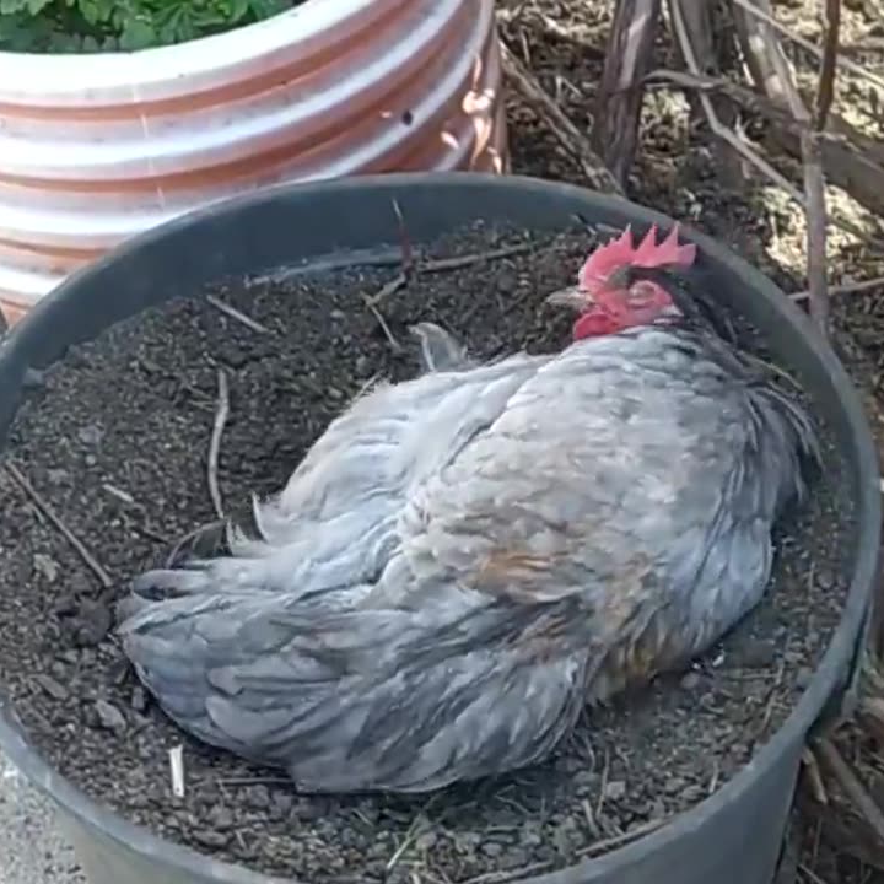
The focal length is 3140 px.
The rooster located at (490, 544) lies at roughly 1.39 m from the camera.
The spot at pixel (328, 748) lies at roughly 1.37 m from the camera.
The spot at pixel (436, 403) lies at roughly 1.47 m from the camera.
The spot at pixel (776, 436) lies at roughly 1.46 m from the camera.
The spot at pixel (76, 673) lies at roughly 1.42 m from the camera.
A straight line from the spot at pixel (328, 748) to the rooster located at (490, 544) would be 0.11 m long.
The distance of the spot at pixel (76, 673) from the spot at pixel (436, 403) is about 0.21 m.
